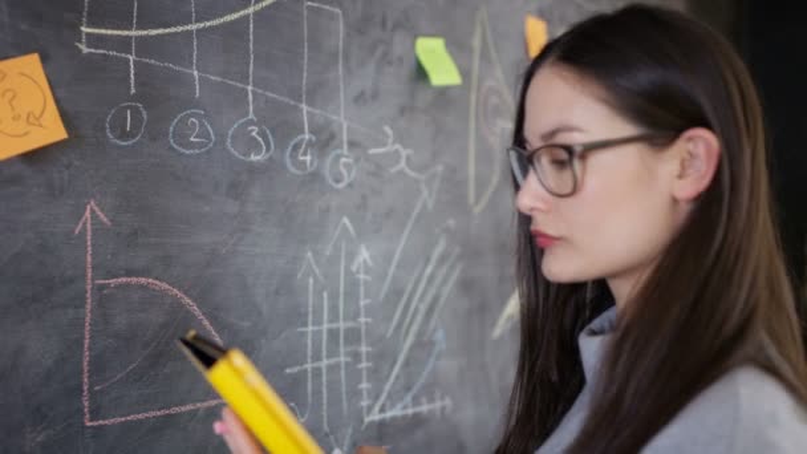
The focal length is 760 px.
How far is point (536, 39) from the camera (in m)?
1.55
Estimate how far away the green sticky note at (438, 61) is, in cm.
133.4
